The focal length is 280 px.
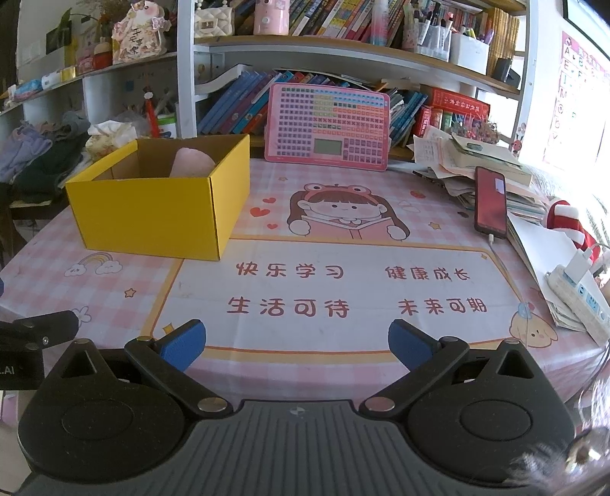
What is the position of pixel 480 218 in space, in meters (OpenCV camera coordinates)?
(0.354, -0.068, 0.463)

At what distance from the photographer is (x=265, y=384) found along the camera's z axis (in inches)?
9.26

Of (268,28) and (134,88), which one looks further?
(134,88)

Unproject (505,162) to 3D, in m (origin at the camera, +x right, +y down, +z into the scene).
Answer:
(0.486, -0.212, 0.505)

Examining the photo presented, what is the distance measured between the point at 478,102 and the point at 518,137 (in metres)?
0.166

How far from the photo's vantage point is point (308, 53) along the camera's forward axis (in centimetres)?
74.6

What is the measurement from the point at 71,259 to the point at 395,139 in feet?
2.690

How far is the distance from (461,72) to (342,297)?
0.682 metres

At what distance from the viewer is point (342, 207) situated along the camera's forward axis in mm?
512

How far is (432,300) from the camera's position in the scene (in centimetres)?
32.9

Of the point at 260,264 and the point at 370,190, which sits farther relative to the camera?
the point at 370,190

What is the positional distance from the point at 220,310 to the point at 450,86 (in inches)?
40.28

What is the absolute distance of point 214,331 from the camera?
0.908 feet

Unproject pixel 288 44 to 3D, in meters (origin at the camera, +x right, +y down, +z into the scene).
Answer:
(-0.021, -0.553, 0.607)

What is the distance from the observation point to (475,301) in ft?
1.077

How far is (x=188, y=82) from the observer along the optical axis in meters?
0.591

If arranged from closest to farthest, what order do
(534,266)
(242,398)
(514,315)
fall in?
(242,398), (514,315), (534,266)

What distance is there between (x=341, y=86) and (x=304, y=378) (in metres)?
0.704

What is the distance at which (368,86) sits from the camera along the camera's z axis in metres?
0.682

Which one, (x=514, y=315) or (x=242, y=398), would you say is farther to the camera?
(x=514, y=315)

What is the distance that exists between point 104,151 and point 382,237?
2.092 ft

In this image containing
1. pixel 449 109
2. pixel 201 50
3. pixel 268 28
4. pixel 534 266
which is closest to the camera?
pixel 534 266

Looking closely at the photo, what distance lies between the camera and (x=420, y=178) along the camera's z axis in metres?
0.681
